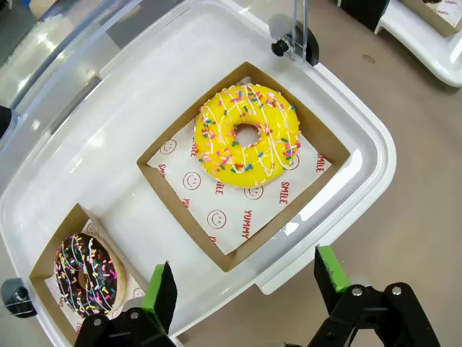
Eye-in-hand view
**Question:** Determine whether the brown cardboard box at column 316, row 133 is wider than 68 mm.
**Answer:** Yes

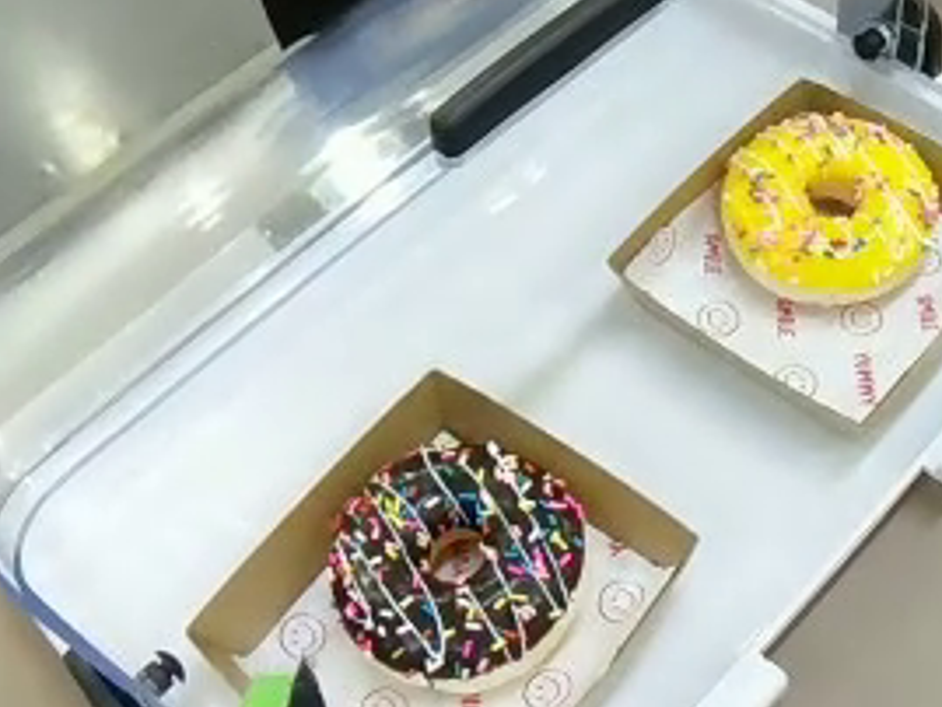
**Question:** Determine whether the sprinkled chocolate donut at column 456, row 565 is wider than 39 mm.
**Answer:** Yes

